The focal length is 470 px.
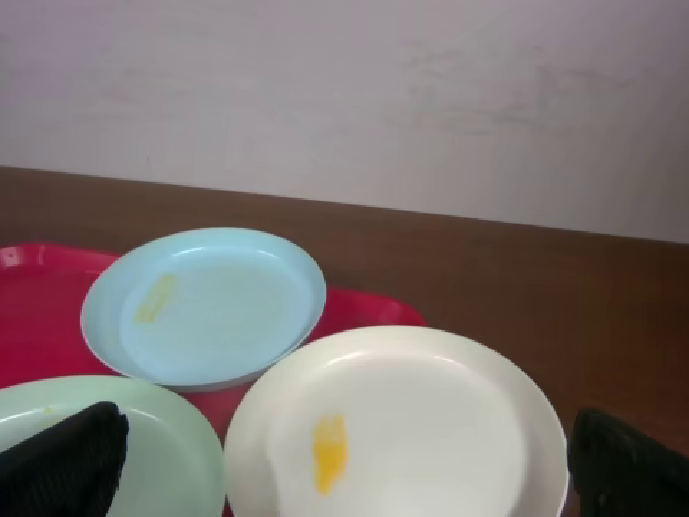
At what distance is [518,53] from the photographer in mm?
520

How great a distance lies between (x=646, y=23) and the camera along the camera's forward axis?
19.39 inches

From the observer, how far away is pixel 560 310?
17.37 inches

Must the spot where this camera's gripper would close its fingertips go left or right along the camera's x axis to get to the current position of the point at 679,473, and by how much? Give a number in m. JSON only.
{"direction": "right", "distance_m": 0.048}

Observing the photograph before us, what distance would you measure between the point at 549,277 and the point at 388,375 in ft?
0.869

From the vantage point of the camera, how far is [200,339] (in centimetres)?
36.0

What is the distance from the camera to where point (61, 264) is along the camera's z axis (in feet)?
1.444

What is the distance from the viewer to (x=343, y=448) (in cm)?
27.4

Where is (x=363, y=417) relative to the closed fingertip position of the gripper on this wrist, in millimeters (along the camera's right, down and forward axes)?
(12, 65, 197)

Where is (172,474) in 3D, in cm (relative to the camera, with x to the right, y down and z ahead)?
(-9.7, 12.2, 26.3)

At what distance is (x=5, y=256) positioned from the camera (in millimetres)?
429

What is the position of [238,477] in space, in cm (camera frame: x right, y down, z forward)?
(-5.5, 11.5, 24.3)

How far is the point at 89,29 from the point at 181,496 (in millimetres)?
559

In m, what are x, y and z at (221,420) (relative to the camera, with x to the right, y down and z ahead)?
(-0.079, 0.104, 0.298)

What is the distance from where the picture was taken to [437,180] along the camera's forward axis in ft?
1.976

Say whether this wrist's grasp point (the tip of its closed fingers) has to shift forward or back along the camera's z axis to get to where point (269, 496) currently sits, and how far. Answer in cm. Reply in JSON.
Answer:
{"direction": "forward", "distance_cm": 15.1}

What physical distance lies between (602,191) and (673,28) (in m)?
0.188

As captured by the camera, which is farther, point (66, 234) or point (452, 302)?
point (66, 234)

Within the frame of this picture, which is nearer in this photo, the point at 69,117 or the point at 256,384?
the point at 256,384

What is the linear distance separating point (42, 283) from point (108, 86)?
0.303 metres

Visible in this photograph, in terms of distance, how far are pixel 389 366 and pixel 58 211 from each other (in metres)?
0.454

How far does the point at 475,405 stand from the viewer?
292mm

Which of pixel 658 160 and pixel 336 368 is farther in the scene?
pixel 658 160

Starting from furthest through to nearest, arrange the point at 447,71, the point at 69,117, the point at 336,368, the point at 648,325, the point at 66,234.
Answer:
the point at 69,117 > the point at 447,71 > the point at 66,234 > the point at 648,325 > the point at 336,368

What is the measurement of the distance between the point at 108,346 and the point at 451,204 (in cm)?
44.1

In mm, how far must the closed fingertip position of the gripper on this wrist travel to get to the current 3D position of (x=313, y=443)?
199

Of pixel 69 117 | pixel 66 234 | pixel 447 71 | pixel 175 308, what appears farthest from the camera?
pixel 69 117
